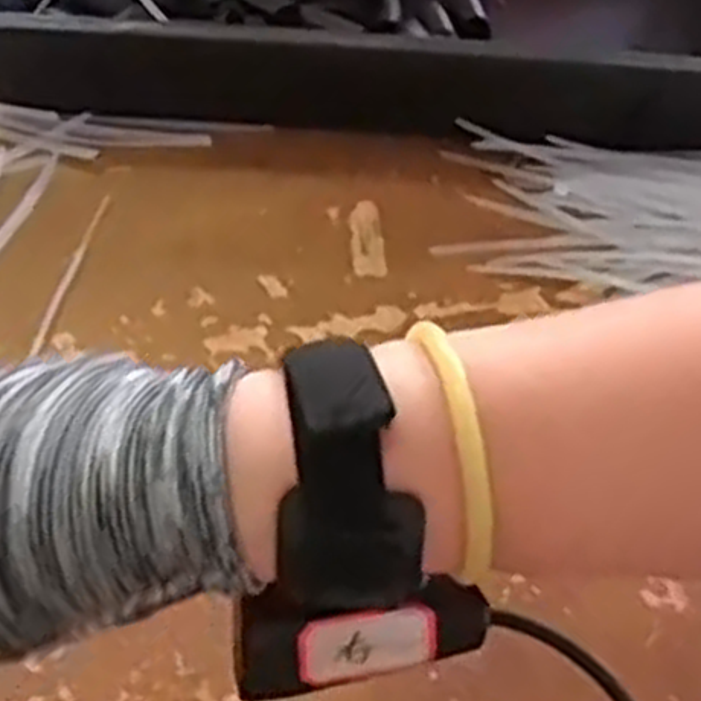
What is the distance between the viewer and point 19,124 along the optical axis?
20.64 inches

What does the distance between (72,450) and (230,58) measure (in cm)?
24.3

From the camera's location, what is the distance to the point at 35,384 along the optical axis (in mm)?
317

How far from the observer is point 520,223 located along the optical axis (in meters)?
0.489

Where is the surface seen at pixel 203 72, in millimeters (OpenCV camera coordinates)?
(-63, -121, 495)

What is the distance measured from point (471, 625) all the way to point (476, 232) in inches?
7.95

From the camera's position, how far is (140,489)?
0.285 m

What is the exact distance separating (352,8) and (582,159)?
135 millimetres

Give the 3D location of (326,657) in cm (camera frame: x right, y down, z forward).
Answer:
(-0.6, 8.4, 32.4)

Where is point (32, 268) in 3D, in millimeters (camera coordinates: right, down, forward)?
(-129, -35, 487)

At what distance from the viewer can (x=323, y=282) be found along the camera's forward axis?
479mm

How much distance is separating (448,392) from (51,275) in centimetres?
24.8

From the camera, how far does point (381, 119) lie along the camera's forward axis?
0.511 metres

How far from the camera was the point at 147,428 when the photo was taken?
0.294m

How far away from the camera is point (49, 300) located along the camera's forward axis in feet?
1.564

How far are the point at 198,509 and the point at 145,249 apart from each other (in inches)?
8.90

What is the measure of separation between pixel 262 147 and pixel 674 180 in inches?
7.32

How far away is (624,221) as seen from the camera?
480 millimetres
